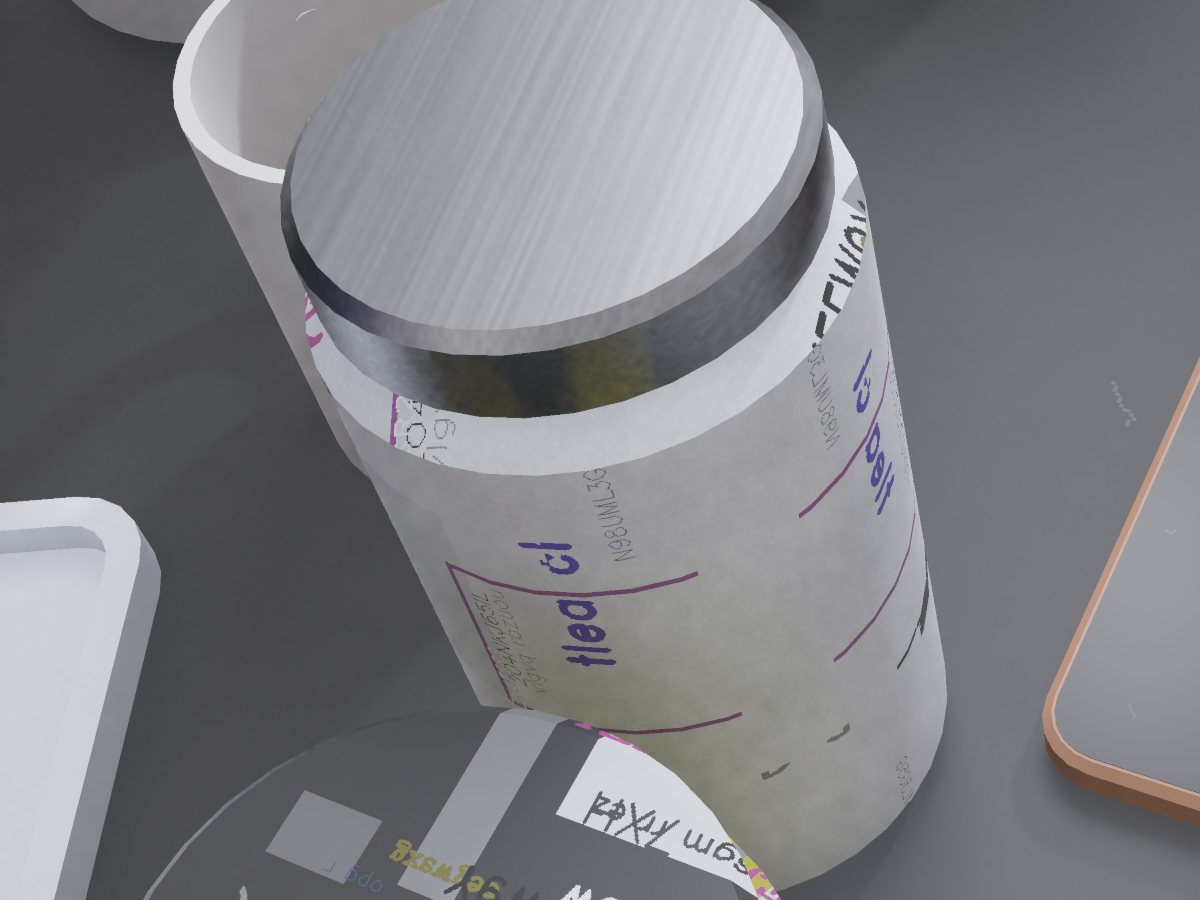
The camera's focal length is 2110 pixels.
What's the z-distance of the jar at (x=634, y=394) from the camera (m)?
Somewhere near 0.240 meters.
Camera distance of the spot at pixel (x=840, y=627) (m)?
0.285 meters from the camera.
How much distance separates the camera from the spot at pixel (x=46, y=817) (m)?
0.358 meters from the camera.
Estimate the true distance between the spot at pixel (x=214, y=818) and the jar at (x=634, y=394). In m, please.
Looks like 0.071 meters.
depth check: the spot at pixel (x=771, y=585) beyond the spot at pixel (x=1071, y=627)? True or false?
false
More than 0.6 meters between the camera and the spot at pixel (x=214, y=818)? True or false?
false
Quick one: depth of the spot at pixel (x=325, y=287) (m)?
0.245 meters, roughly.
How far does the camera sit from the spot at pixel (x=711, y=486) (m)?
Around 0.251 meters.
